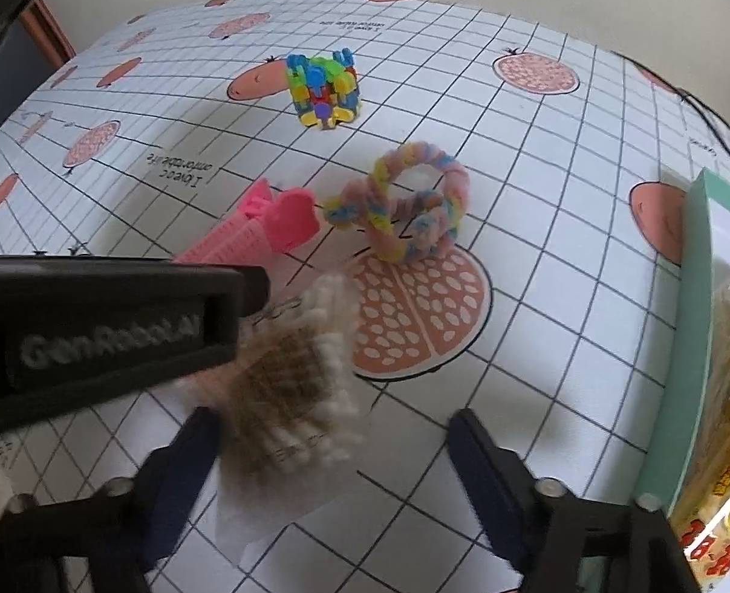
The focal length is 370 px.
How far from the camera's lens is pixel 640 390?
0.118 metres

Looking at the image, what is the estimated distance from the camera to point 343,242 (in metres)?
0.163

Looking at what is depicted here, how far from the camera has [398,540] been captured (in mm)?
107

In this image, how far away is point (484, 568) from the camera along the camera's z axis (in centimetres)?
9.8

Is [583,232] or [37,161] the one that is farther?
[37,161]

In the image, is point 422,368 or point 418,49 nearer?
point 422,368

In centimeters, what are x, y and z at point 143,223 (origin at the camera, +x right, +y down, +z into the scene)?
(-12.9, -4.4, 18.8)

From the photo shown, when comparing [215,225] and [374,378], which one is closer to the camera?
[374,378]

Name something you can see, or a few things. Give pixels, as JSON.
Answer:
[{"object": "teal tray", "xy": [699, 309]}]

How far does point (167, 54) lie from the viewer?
0.323 meters

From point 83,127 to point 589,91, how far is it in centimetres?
46.4

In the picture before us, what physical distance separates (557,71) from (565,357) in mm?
225

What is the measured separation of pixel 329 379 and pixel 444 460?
0.052 metres

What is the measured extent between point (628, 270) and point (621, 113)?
14.0cm

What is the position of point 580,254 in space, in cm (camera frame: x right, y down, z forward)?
(9.8, -2.0, 14.8)

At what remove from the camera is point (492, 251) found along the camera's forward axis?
153 millimetres

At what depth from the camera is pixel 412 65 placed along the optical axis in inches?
9.02

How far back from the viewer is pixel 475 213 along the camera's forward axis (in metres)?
0.163
